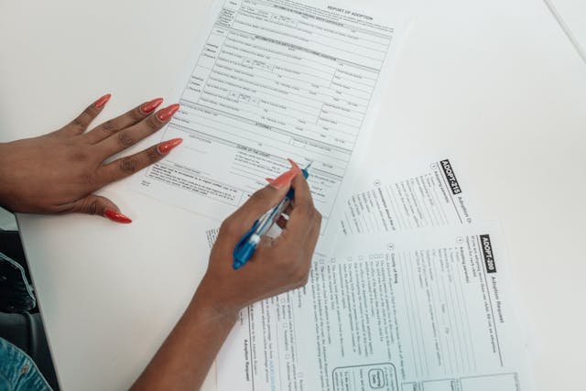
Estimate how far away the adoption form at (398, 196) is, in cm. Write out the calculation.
Endpoints: (340, 222), (468, 208)
Actual size ≈ 17.8 cm
Size in the image = √((468 − 340)² + (222 − 208)²) = 129 px
Focal length ≈ 450 px
Depth = focal length × actual size ÷ size in the image = 450 × 17.8 ÷ 129 = 62.1 cm
